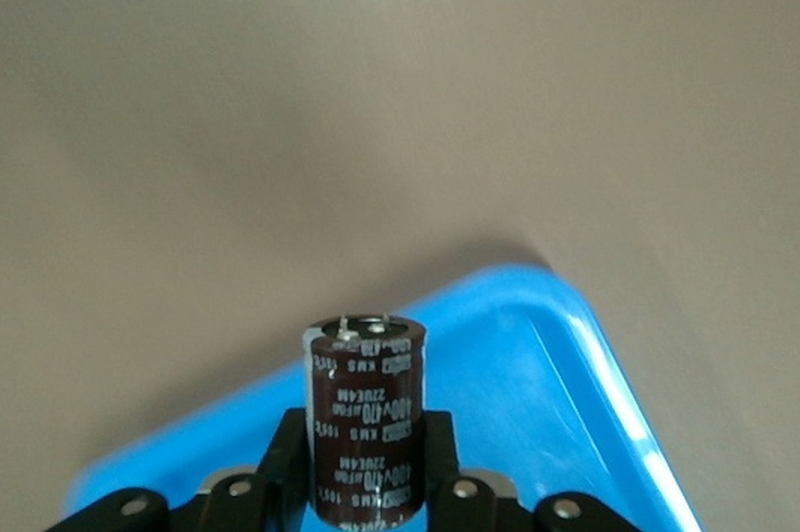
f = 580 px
How long is the dark brown capacitor, as best you can tell in centimeters? Answer: 5.2 centimeters.
How wide does the dark brown capacitor measure in centimeters? Answer: 2.8 centimeters.
Looking at this photo, what's the depth of the dark brown capacitor in centimeters? Answer: 13.3 centimeters.
